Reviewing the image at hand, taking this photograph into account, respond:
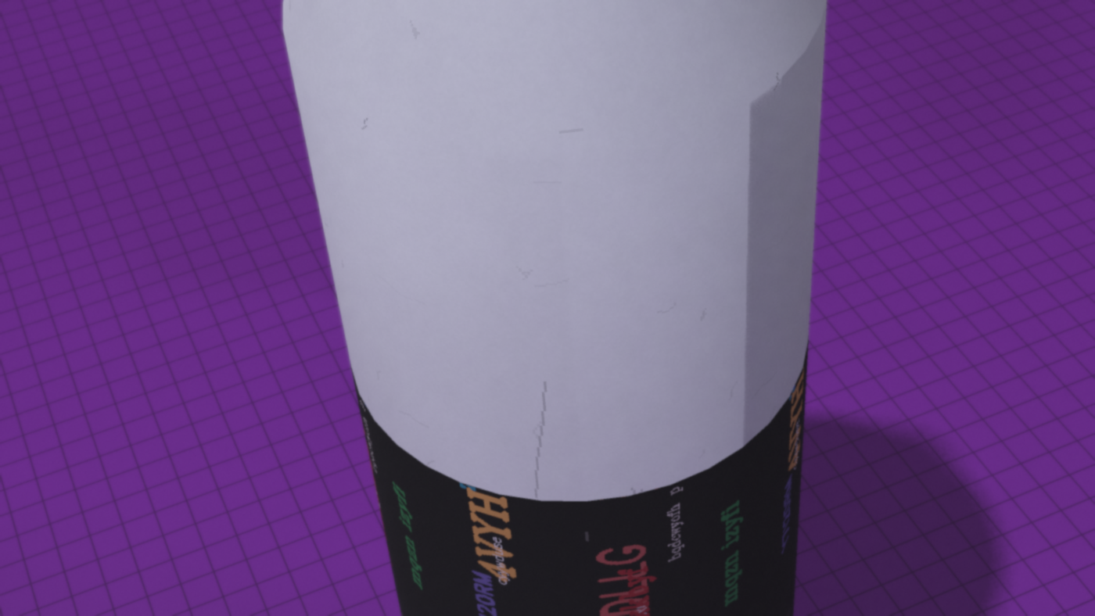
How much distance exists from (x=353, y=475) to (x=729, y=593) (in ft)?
0.661

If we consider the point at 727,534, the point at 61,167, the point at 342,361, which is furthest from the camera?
the point at 61,167

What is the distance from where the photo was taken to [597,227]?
26.5cm

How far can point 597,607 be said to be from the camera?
330 mm

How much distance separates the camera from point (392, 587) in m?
0.492

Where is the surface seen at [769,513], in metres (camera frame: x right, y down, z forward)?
(0.042, 0.039, 0.339)

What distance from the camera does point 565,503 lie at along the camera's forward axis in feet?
1.016

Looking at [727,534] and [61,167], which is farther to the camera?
[61,167]

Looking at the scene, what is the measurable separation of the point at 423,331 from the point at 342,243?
2.0 cm

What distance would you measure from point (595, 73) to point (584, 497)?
0.286 ft

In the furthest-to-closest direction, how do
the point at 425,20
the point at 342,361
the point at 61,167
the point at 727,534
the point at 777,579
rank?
the point at 61,167 > the point at 342,361 > the point at 777,579 > the point at 727,534 > the point at 425,20

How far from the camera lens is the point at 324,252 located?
59.4cm

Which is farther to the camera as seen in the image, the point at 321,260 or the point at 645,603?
the point at 321,260

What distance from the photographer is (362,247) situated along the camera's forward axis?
0.942 ft

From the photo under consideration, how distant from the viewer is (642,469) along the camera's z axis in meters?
0.306

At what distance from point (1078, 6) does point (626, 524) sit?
426mm

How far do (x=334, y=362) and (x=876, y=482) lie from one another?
17.2 centimetres

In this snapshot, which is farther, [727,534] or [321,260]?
[321,260]

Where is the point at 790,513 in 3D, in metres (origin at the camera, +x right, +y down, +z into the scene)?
(0.048, 0.041, 0.353)

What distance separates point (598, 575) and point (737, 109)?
10.2 cm

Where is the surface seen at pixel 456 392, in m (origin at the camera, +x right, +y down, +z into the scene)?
(-0.015, 0.014, 0.297)

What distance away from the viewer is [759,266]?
0.288 m

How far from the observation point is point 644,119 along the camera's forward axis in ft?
0.838
